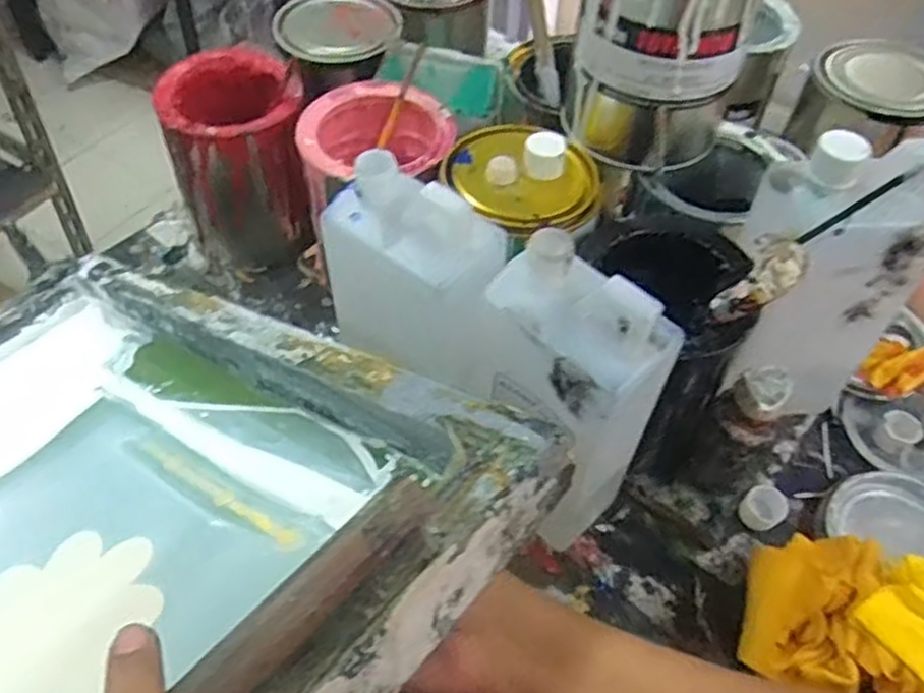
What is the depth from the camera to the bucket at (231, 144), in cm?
63.2
